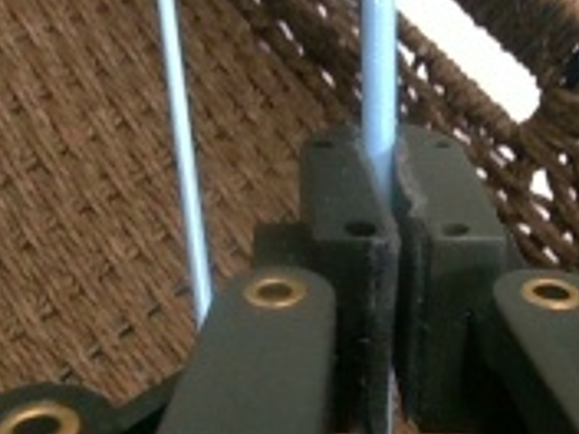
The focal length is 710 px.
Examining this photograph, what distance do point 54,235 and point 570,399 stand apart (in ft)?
0.72

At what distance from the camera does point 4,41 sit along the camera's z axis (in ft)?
0.94

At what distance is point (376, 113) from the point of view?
108mm

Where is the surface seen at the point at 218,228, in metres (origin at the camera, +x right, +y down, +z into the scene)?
(-0.026, 0.004, 0.266)

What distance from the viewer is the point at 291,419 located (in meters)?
0.06

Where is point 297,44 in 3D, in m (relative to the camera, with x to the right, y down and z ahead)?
(0.004, -0.072, 0.302)

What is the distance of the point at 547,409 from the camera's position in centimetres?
6.5

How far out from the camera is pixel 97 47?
11.58 inches

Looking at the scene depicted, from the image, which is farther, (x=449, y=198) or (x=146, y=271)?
(x=146, y=271)

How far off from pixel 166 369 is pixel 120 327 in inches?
0.86

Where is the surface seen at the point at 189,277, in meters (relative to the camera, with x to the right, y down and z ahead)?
(-0.035, 0.022, 0.254)

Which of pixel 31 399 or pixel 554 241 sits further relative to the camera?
pixel 554 241

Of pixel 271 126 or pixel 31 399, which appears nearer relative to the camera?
pixel 31 399

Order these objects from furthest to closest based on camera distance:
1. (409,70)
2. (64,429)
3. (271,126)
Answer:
(271,126)
(409,70)
(64,429)

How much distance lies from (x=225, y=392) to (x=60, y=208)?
0.21 meters

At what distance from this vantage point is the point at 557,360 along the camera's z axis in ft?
0.22

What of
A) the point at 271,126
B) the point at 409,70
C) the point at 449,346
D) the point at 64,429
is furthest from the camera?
the point at 271,126

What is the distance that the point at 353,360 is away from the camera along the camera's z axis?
9.0cm

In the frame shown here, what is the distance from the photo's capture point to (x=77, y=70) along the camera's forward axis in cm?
28.7

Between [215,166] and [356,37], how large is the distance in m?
0.07

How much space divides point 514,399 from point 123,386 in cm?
18.1

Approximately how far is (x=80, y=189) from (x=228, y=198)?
54 millimetres

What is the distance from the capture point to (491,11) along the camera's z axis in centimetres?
21.7
